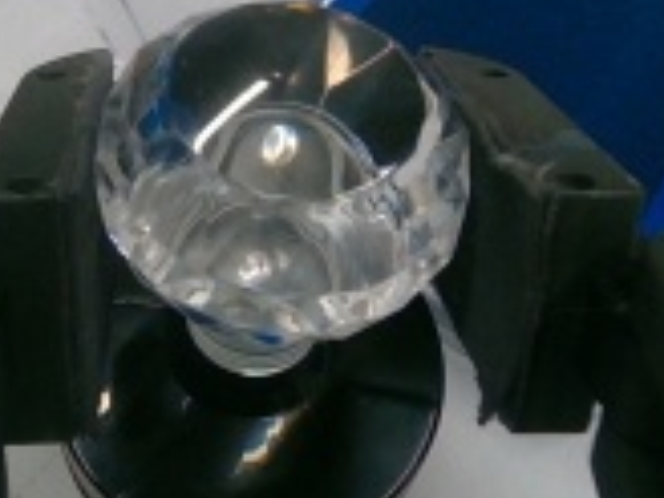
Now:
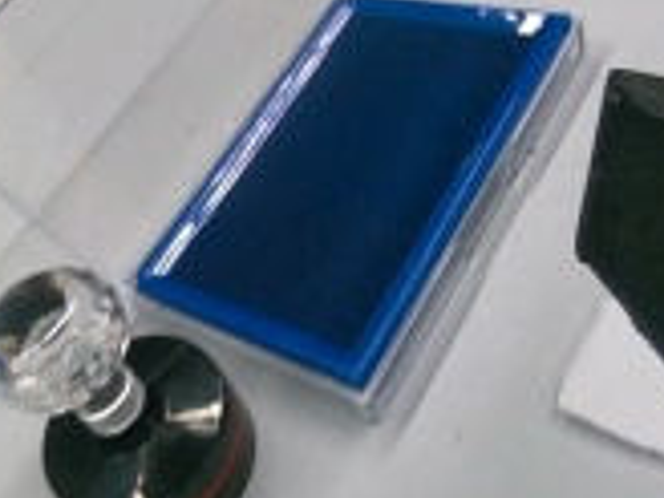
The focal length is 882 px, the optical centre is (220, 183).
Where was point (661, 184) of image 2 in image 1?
on the gripper
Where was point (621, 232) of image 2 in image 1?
on the gripper
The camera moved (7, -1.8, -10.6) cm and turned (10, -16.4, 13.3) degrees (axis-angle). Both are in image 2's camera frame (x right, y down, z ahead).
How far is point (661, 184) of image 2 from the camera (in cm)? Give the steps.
In image 1: it moves with the camera, so can't triangulate
Depth by eye ~ 9.2 cm
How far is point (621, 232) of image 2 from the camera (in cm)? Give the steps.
In image 1: it moves with the camera, so can't triangulate
Depth by eye ~ 10.1 cm
